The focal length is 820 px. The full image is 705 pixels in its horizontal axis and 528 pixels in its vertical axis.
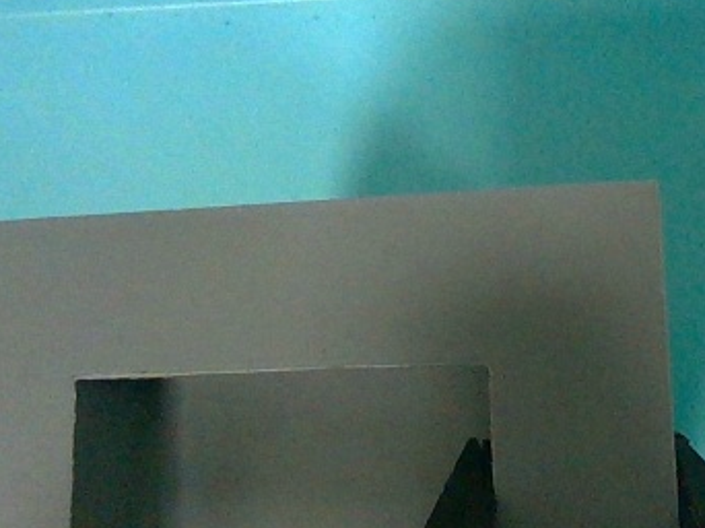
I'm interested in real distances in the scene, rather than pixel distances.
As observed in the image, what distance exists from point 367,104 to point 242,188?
0.046 meters

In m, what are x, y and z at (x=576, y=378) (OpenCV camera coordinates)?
(0.024, 0.012, 0.085)

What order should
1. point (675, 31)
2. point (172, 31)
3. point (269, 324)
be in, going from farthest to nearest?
point (172, 31) > point (675, 31) > point (269, 324)

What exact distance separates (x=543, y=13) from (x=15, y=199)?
0.586 ft

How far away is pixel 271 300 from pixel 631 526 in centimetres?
4.6

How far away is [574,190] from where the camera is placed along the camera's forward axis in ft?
0.286

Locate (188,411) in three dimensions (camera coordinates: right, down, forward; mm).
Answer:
(-21, 19, 111)

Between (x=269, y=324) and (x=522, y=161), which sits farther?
(x=522, y=161)

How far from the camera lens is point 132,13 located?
27.7 centimetres

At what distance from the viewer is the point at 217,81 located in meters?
0.265

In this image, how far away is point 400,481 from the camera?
0.338 ft

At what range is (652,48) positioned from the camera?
0.222 metres

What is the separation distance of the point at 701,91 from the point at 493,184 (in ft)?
0.208

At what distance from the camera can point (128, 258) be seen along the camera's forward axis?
9.8 cm

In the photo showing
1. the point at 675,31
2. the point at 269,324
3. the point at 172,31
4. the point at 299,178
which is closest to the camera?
the point at 269,324

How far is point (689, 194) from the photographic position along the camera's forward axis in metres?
0.214

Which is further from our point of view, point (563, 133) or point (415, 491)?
point (563, 133)

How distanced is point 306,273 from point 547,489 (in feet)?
0.115

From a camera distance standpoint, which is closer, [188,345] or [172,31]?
[188,345]

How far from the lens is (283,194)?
253 mm

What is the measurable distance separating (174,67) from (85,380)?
189 millimetres

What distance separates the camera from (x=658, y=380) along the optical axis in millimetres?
83

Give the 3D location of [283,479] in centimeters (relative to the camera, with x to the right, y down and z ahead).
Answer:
(-0.9, 2.8, 10.8)
